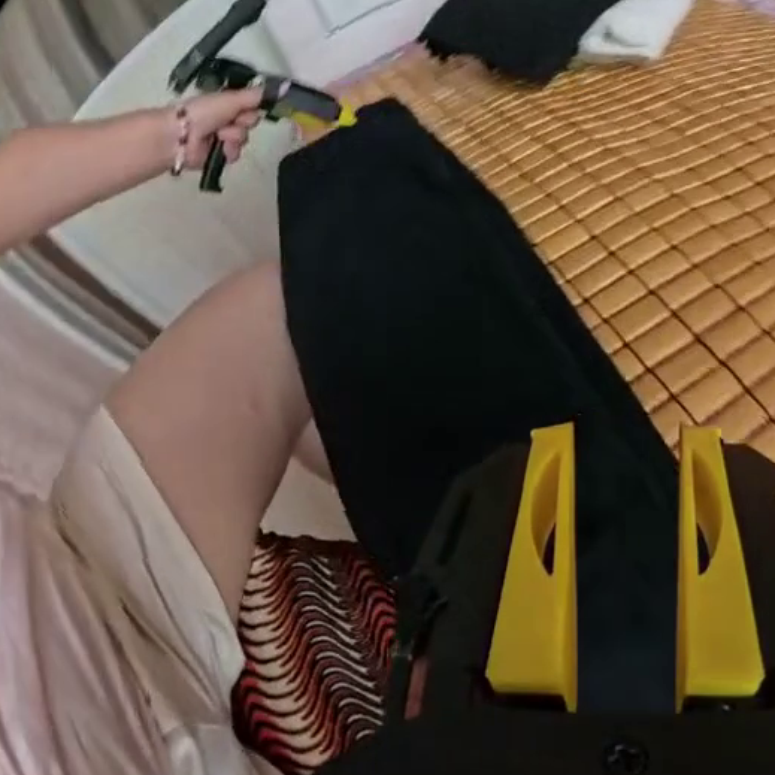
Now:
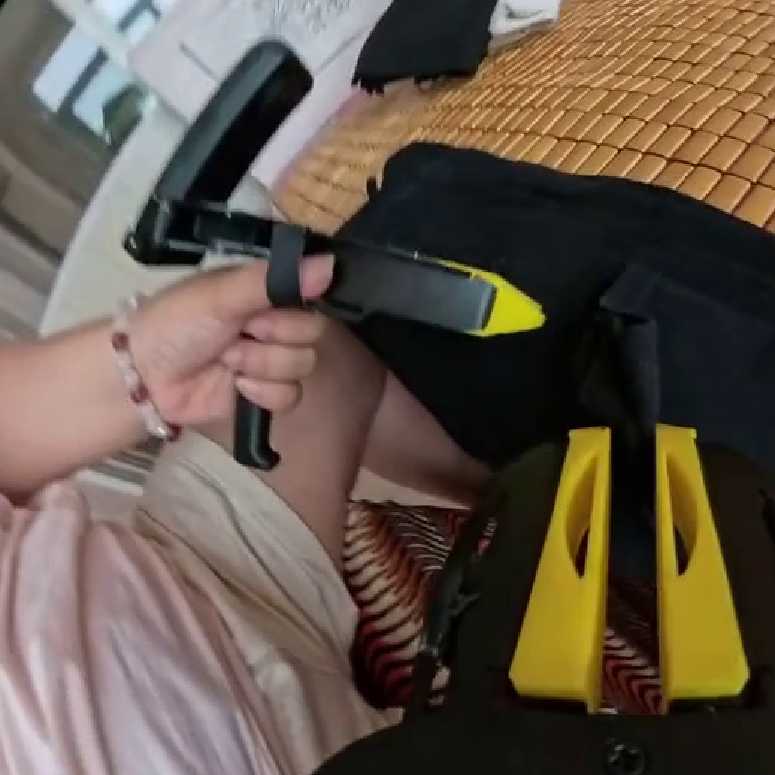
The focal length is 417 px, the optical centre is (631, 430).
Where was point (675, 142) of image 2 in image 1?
[707, 315]
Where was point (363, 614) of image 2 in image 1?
[251, 672]
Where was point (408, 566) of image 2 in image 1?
[300, 639]
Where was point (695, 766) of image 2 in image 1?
on the gripper
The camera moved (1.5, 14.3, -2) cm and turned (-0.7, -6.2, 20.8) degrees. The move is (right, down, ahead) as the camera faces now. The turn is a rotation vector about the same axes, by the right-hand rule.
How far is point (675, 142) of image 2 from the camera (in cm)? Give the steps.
Same point in image 1: (707, 315)
Lens distortion: too large to triangulate
Depth ≈ 31.8 cm
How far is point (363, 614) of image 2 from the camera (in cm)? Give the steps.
Same point in image 1: (251, 672)
Lens distortion: too large to triangulate
Depth ≈ 27.0 cm
